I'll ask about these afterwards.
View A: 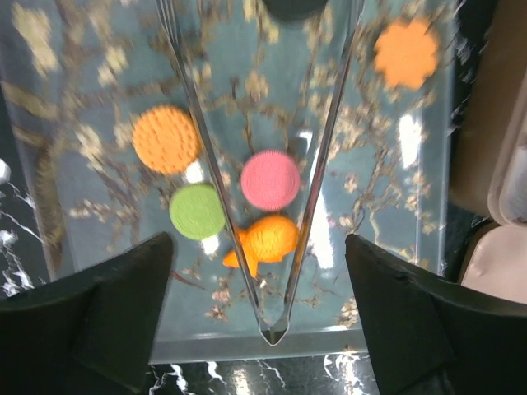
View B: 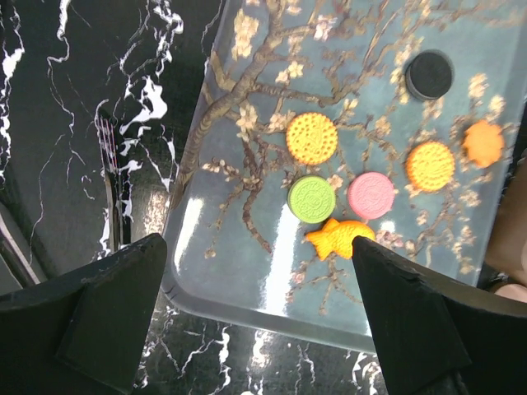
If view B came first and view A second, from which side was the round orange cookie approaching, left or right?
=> right
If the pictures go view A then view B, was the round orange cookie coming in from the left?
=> yes
